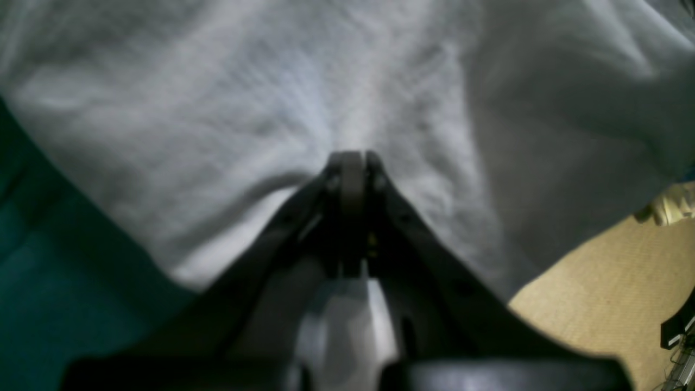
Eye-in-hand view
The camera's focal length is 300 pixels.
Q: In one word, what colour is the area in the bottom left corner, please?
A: Teal
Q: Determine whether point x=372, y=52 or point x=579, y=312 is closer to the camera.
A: I'd say point x=372, y=52.
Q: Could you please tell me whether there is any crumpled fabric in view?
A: Yes, there is crumpled fabric in view.
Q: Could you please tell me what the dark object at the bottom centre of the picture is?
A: A gripper
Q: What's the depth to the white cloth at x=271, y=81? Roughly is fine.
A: It's roughly 5 inches from the lens.
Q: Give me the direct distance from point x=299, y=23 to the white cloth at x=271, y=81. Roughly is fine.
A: ~1 inch
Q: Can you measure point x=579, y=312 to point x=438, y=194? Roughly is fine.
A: It comes to 53 inches.
